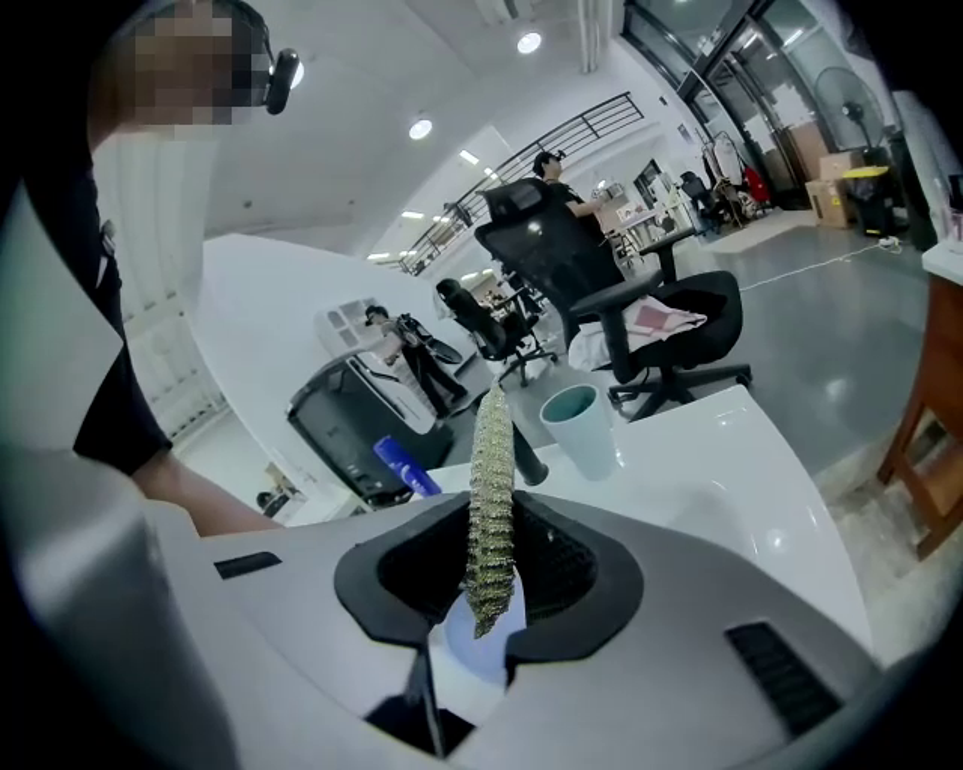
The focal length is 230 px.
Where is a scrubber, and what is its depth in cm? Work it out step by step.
Pixel: (491, 483)
Opposite edges: (467, 508), (513, 511)
Apparent size = √((513 − 467)² + (511 − 508)²) = 46 px
True size ≈ 1.8 cm
Depth = focal length × true size / apparent size = 230 × 1.8 / 46 = 9.0 cm
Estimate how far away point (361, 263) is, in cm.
330.9
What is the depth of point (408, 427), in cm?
152.9
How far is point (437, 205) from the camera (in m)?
4.769
